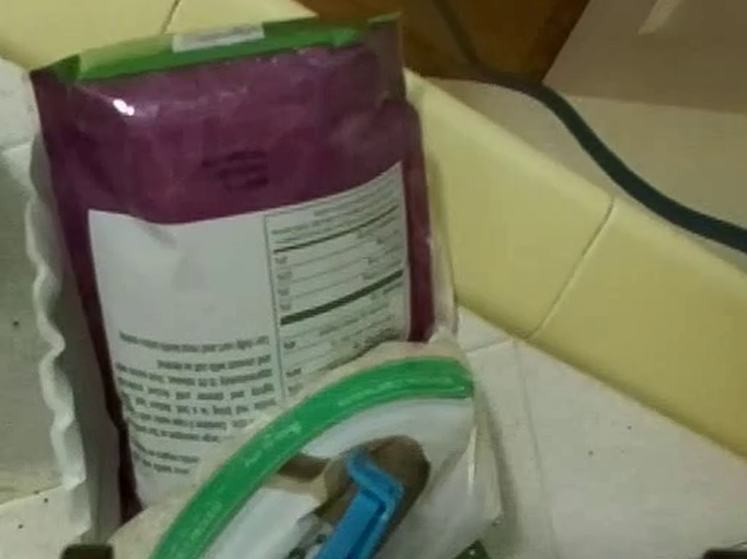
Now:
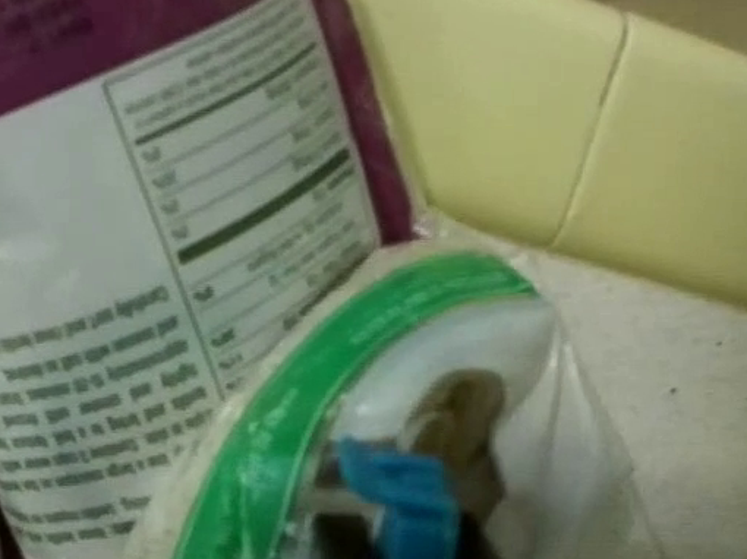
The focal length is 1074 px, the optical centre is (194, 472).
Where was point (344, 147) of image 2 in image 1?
[400, 268]
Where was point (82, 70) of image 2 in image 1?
[254, 206]
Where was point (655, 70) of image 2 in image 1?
[624, 238]
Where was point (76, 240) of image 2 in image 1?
[234, 292]
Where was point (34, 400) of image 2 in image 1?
[171, 383]
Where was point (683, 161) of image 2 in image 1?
[631, 302]
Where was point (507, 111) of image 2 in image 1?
[520, 245]
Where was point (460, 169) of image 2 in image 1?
[482, 278]
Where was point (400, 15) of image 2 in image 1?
[464, 168]
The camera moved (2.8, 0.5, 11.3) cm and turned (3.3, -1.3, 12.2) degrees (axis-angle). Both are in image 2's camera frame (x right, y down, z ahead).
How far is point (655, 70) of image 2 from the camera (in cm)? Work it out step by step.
In image 1: (624, 238)
Lens distortion: small
Without the rotation = (624, 238) rotated by (-3.3, 1.3, -12.2) degrees = (594, 213)
Parallax in y = 213 - 70 = 143 px
Pixels from centre = 213 - 472 = -259 px
Depth = (focal length * move down - pixels from centre * move ahead) / parallax = (1074 * 0.5 - (-259) * 11.3) / 143 = (537 - (-2926.7)) / 143 = 3463.7 / 143 = 24.2 cm
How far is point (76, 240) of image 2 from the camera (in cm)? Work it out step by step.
In image 1: (234, 292)
Lens distortion: small
Without the rotation = (234, 292) rotated by (-3.3, 1.3, -12.2) degrees = (226, 348)
Parallax in x = 226 - 76 = 150 px
Pixels from centre = 226 - 194 = 32 px
Depth = (focal length * move right - pixels from centre * move ahead) / parallax = (1074 * 2.8 - 32 * 11.3) / 150 = (3007.2 - 361.6) / 150 = 2645.6 / 150 = 17.6 cm
